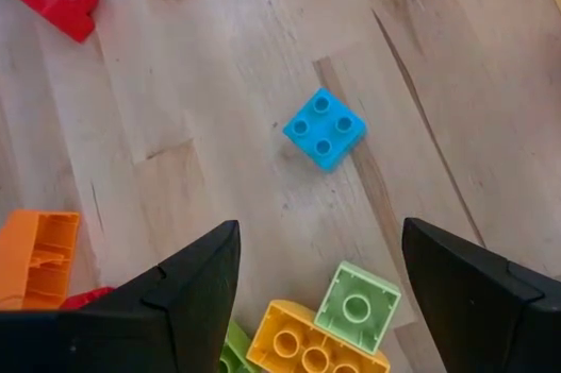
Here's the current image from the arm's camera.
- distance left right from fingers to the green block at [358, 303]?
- 2.0 cm to the right
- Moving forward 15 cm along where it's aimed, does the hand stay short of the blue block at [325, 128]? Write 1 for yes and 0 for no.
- 0
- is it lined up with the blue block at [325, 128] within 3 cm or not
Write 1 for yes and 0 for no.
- 1
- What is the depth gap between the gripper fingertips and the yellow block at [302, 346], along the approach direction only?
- About 3.7 cm
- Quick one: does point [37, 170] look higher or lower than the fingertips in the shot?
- Higher
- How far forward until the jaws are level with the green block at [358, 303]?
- About 4.1 cm
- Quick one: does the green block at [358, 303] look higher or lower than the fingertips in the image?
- Lower
